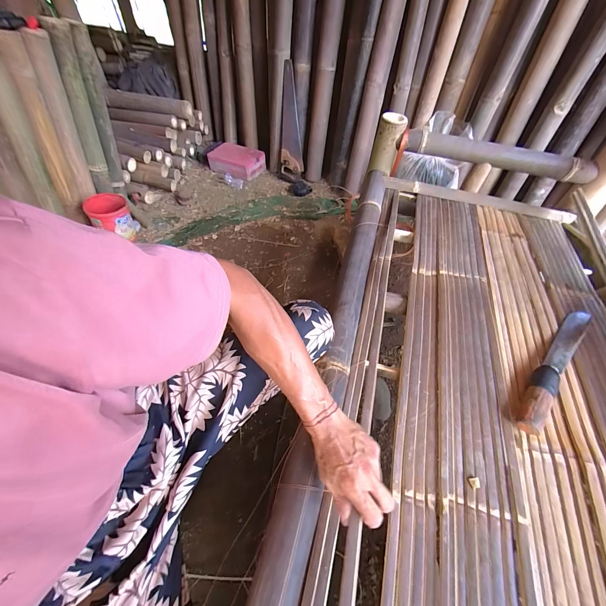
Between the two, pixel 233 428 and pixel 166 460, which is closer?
pixel 166 460

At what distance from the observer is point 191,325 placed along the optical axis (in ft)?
0.896

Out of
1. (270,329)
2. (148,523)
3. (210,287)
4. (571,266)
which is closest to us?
(210,287)

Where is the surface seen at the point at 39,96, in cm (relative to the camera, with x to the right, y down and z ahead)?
(-78.8, -61.8, 84.6)

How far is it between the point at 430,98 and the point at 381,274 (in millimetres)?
1097

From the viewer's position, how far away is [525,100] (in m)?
1.082

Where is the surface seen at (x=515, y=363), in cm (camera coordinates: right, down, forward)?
(39.8, 11.4, 53.0)

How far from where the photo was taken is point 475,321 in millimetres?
592

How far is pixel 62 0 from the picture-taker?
1.521 meters

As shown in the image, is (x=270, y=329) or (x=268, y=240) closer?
(x=270, y=329)

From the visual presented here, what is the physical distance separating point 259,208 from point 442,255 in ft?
2.964

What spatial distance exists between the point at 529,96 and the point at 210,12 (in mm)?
1401

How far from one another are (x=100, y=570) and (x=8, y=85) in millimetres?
1162

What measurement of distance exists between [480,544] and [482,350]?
0.308 m

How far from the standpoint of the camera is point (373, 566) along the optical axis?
2.009 feet

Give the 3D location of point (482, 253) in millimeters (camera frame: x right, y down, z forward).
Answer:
(469, -129, 738)

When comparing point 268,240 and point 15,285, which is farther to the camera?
point 268,240

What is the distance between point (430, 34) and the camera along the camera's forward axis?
1129mm

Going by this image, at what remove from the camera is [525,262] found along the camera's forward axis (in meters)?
0.719

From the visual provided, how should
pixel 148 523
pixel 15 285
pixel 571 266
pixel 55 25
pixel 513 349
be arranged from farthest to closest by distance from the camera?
1. pixel 55 25
2. pixel 571 266
3. pixel 513 349
4. pixel 148 523
5. pixel 15 285

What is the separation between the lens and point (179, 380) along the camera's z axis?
18.51 inches

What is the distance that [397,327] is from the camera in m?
0.995

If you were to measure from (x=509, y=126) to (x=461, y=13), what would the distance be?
46.3 centimetres
